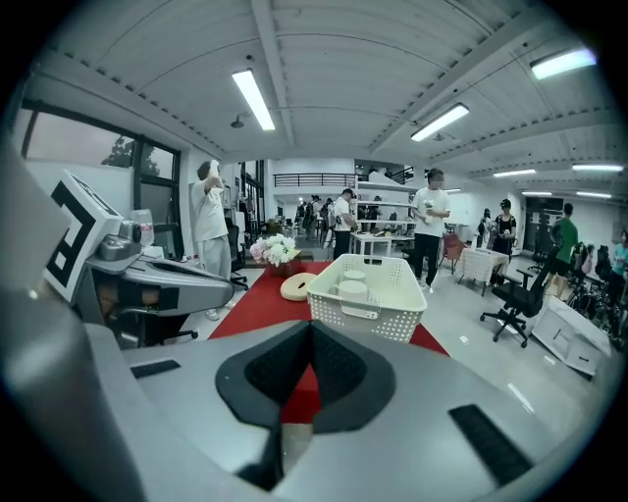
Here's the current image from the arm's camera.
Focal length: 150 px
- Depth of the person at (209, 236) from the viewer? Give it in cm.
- Estimated at 137 cm.
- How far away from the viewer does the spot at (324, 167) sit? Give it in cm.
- I'd say 513 cm.
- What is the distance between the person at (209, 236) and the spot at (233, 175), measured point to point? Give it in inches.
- Looks like 140 in.
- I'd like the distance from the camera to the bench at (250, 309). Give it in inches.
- Maybe 18 in.
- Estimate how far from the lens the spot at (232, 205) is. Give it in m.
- The camera is 3.26 m from the spot at (232, 205).
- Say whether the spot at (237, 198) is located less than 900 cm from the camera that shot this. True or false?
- true
